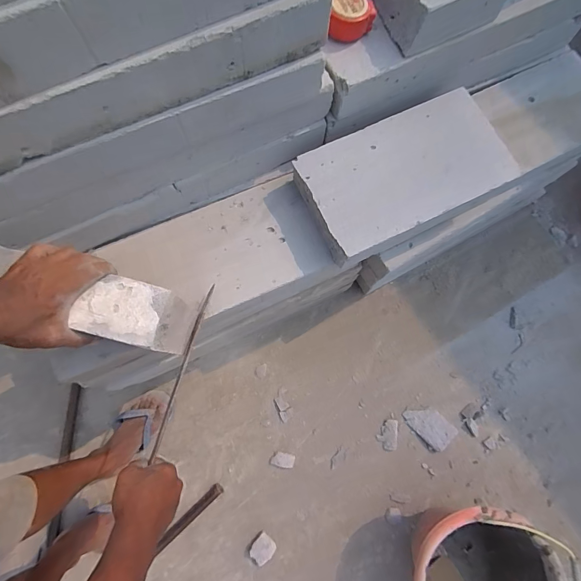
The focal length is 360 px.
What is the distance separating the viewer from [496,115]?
2.449 ft

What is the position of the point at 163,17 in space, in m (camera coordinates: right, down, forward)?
(-0.130, -0.280, 0.370)

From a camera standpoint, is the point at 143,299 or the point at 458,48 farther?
the point at 458,48

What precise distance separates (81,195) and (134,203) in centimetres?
8.7

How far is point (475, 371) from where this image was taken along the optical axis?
99.3 centimetres

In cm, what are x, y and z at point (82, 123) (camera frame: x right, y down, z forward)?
(-24.4, -19.6, 42.3)

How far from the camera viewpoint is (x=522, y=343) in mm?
1014

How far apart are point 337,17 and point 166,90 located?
0.295 m

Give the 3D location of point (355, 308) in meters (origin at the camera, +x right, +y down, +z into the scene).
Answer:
(0.184, 0.051, 1.017)

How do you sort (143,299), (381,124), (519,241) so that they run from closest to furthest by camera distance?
(143,299), (381,124), (519,241)

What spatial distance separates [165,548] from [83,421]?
0.376m

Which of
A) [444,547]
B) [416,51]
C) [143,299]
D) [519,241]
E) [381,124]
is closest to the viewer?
[143,299]

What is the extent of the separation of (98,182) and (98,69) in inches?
6.60

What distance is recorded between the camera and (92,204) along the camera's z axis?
552 mm

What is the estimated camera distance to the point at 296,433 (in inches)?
36.94

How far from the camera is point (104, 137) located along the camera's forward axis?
0.453m

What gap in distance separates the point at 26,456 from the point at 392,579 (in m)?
0.955

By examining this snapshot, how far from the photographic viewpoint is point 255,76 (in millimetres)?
478

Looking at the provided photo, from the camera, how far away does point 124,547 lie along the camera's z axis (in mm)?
373

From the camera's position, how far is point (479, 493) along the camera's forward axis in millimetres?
919

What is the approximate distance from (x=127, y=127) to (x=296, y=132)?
281mm

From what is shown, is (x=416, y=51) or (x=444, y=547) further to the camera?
(x=444, y=547)

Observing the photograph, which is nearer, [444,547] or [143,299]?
[143,299]
